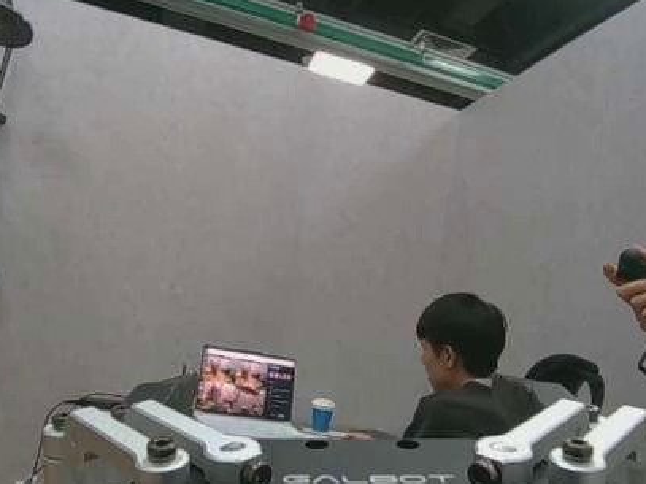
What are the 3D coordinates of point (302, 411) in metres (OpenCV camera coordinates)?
(-0.082, 0.670, 2.444)

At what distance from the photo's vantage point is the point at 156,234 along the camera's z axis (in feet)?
7.727

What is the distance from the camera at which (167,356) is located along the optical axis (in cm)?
231.9

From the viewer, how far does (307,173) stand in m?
2.559

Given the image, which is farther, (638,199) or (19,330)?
(19,330)

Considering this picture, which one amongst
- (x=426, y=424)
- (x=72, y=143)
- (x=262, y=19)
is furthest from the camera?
(x=262, y=19)

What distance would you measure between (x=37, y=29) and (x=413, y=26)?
3.798 meters

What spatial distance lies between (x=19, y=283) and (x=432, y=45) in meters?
3.799

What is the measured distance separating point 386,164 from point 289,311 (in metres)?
0.758

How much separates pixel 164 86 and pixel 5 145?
622mm

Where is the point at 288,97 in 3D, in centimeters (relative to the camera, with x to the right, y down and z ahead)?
(-14.5, -59.8, 256.9)

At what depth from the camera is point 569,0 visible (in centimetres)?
495.3

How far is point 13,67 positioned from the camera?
2.269 meters

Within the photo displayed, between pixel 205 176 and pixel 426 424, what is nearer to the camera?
pixel 426 424

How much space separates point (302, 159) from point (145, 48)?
29.71 inches

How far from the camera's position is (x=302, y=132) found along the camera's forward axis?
2.571 metres

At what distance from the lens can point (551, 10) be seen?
16.838ft

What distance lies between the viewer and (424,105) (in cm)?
271.6

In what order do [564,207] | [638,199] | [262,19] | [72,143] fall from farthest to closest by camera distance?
[262,19]
[72,143]
[564,207]
[638,199]

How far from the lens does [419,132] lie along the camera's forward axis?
273.2cm

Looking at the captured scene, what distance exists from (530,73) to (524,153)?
296 millimetres

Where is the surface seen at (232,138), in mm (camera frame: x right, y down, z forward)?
(-362, -413, 2481)

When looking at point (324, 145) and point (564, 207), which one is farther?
point (324, 145)
